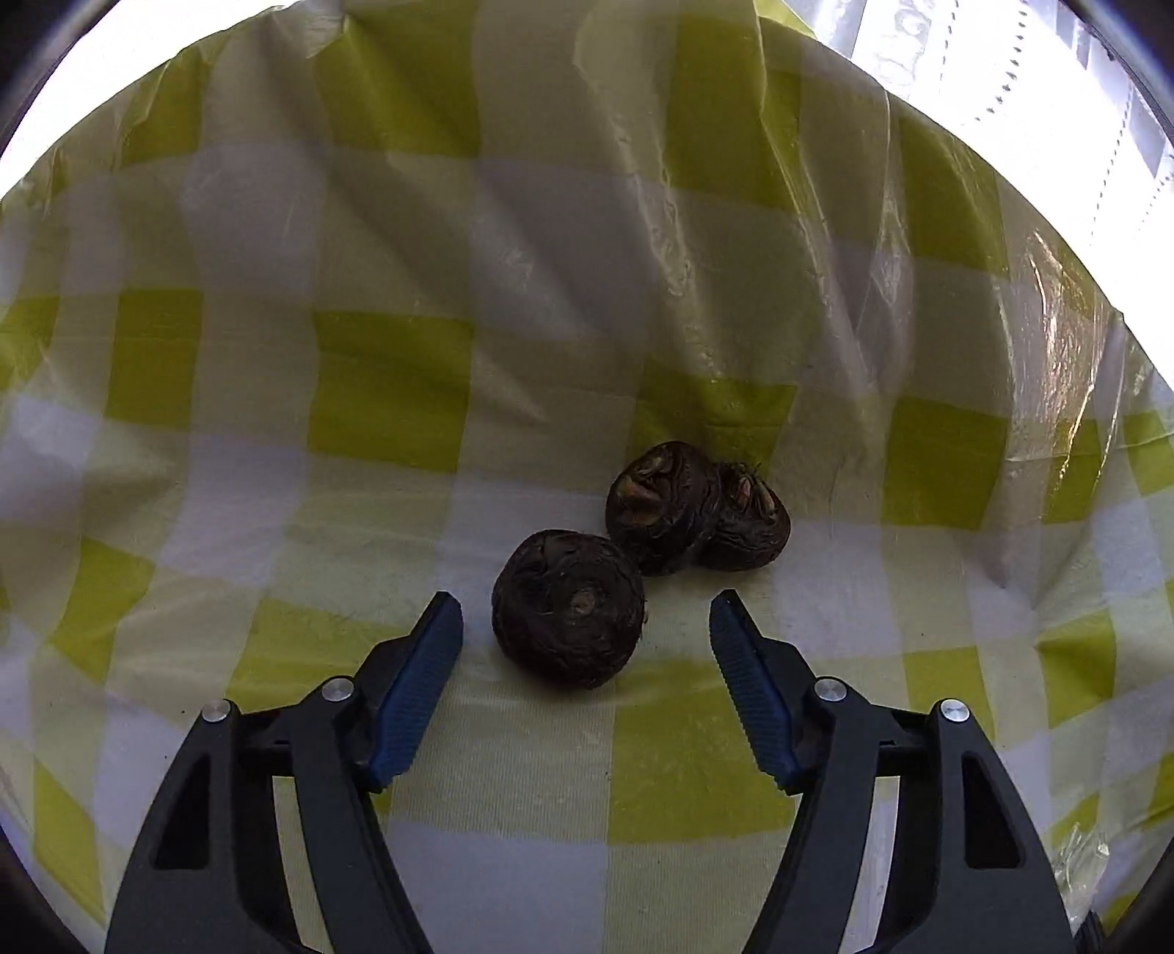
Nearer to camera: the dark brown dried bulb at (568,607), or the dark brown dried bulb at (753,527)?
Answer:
It's the dark brown dried bulb at (568,607).
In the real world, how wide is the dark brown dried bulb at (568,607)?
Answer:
Somewhere near 1.5 inches.
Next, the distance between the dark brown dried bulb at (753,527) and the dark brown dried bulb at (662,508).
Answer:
It comes to 1.3 inches.
